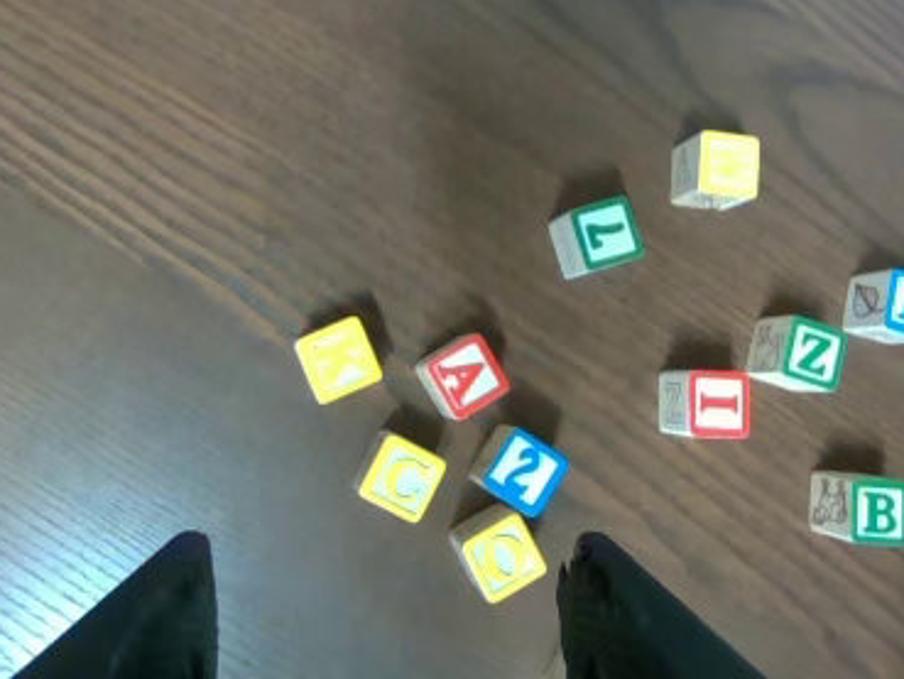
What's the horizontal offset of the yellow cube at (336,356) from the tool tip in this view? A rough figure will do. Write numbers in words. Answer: twenty millimetres left
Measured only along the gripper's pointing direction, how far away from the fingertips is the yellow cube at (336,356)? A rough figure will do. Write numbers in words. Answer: two hundred thirty millimetres
